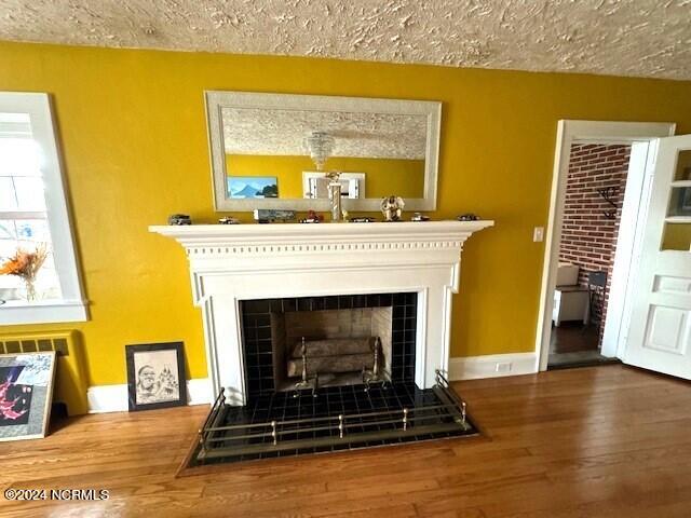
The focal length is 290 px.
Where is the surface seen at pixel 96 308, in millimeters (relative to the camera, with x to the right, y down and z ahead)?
(-1596, 315, 1861)

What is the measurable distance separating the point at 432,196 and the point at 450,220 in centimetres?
21

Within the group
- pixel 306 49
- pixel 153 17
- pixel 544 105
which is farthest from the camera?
pixel 544 105

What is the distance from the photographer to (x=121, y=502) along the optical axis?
135cm

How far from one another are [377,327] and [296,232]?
41.0 inches

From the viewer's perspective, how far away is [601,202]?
9.82ft

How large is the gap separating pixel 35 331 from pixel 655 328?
4420 mm

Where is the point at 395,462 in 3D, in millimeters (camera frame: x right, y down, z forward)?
(267, 1084, 1546)

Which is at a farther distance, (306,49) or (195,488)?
(306,49)

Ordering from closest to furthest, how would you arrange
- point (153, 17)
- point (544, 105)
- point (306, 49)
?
point (153, 17)
point (306, 49)
point (544, 105)

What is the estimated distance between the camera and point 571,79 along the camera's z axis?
6.49 feet

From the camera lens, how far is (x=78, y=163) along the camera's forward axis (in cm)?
171

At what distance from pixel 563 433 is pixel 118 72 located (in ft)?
11.0

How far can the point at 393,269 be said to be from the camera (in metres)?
1.98

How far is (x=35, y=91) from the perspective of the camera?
1.60m

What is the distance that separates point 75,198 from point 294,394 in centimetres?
187

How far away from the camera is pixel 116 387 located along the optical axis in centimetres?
195

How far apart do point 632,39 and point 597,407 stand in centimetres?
223

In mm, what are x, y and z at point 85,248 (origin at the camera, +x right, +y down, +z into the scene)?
(-1607, -63, 1796)

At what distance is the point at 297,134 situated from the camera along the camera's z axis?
6.00 feet

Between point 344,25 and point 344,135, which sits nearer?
point 344,25

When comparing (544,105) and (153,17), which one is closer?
(153,17)

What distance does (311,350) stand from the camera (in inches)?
86.0
